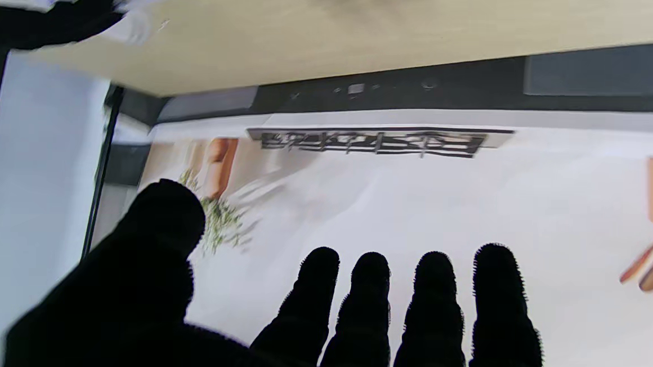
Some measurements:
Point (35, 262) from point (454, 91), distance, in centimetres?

around 141.5 cm

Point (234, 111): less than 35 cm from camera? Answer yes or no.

no

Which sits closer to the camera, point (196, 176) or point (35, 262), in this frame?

point (196, 176)

